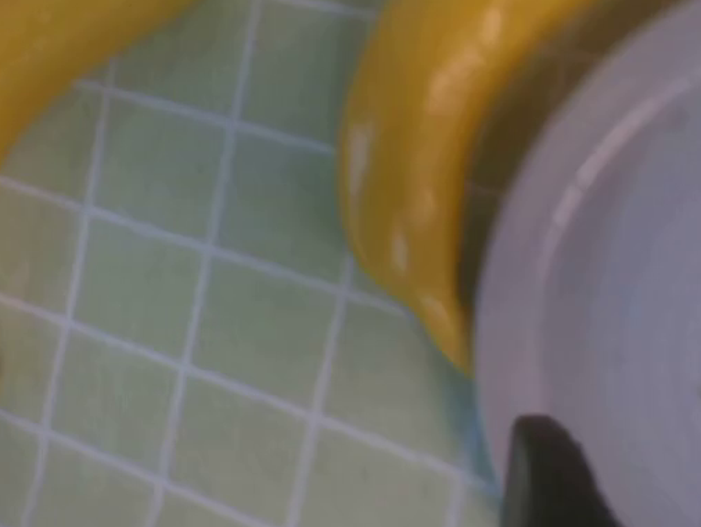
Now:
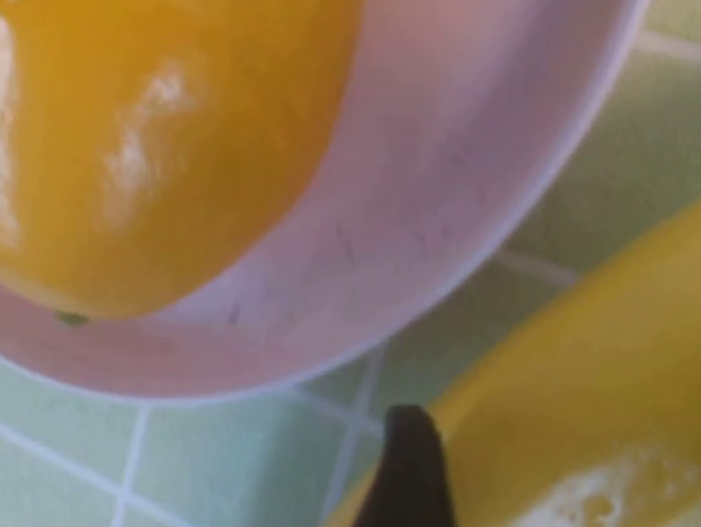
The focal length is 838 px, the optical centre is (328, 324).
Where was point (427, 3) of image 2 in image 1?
out of view
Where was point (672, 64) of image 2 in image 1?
out of view
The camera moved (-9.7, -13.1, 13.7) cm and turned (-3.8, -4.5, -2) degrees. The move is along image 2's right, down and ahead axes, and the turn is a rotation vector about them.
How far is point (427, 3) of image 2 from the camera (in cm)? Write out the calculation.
Match in image 1: out of view, so can't triangulate
Depth ≈ 15.4 cm
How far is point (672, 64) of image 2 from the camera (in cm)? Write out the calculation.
Match in image 1: out of view, so can't triangulate
Depth ≈ 13.8 cm
